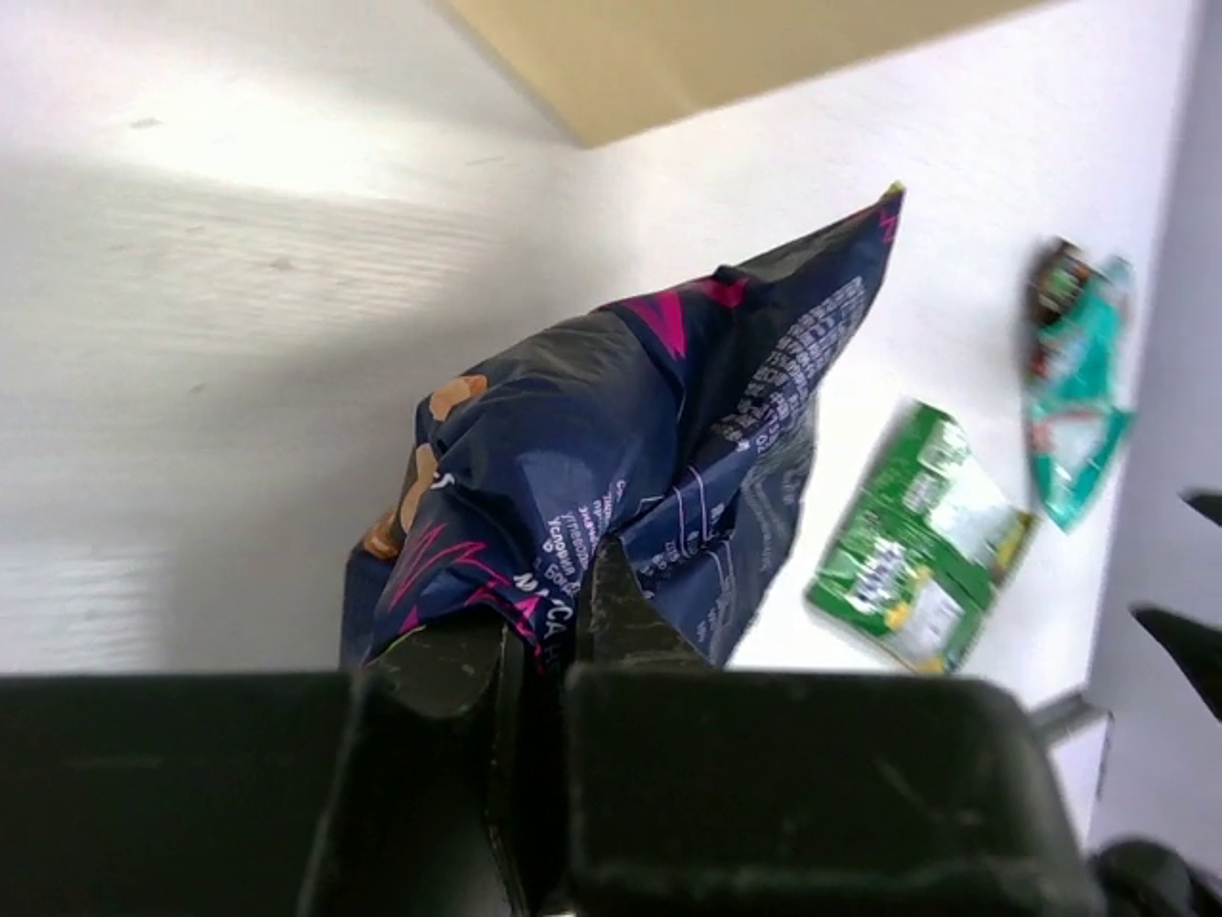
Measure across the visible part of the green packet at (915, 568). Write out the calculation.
Physical size ≈ 11.7 cm
Edge pixels: (876, 640), (975, 459)
Size in pixels = √((975 - 876)² + (640 - 459)²) = 206 px
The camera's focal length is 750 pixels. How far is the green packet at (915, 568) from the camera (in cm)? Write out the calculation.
Depth = focal length × physical size / size in pixels = 750 × 11.7 / 206 = 42.6 cm
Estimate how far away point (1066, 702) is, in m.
0.708
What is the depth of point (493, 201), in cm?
25.8
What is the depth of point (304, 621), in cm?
23.8
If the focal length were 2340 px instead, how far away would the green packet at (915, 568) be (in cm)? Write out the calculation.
Depth = focal length × physical size / size in pixels = 2340 × 11.7 / 206 = 132.9 cm
